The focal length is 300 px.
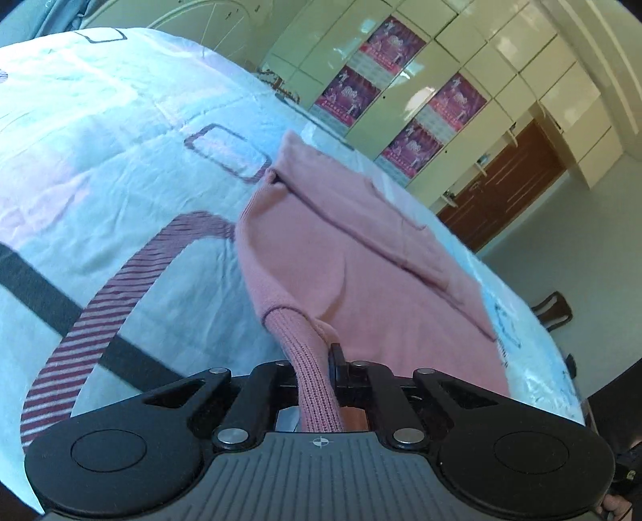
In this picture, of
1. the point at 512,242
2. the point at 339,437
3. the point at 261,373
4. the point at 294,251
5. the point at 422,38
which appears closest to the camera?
the point at 339,437

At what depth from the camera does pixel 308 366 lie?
11.1 centimetres

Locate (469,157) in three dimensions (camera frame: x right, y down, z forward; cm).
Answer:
(141.2, -116.0, 248.6)

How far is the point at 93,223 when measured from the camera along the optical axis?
14.9cm

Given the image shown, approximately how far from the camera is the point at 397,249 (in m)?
0.42

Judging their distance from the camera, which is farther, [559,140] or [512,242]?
[512,242]

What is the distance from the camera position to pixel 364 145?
2.52m

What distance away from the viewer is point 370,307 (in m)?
0.29

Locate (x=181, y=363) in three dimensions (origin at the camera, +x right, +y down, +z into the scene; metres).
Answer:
(-0.075, 0.045, 0.142)

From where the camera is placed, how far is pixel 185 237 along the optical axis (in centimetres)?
19.6

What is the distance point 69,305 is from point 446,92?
9.404 ft

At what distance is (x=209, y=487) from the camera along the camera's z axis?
1.68 inches

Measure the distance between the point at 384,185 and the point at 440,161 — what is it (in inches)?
91.54

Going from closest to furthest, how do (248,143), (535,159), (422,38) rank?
(248,143), (422,38), (535,159)

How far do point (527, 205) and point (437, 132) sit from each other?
180.9cm

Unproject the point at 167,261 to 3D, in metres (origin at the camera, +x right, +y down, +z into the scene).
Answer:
(-0.099, -0.010, 0.174)

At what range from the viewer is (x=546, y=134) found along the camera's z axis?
96.61 inches

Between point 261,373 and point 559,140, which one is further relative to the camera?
point 559,140

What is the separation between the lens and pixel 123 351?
0.12 m

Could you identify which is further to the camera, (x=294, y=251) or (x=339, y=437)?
(x=294, y=251)

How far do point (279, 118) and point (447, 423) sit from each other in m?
0.57

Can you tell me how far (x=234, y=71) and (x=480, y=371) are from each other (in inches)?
29.43

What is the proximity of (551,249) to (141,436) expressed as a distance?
3727 mm
